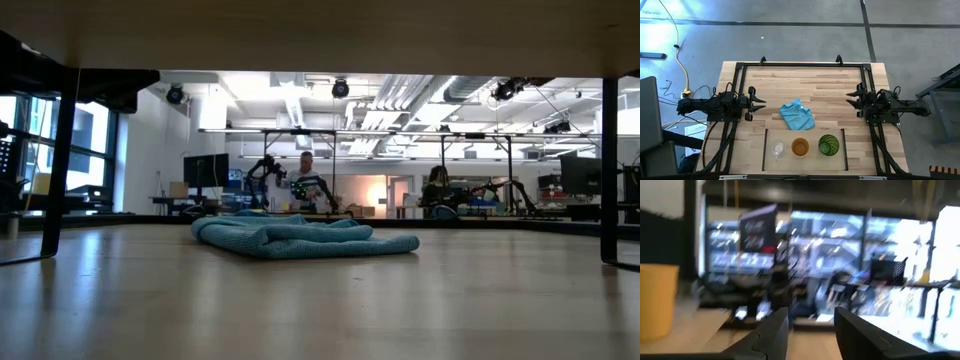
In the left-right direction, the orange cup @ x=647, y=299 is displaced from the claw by 24.8 centimetres to the left.
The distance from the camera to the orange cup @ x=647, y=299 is 29.2 centimetres.
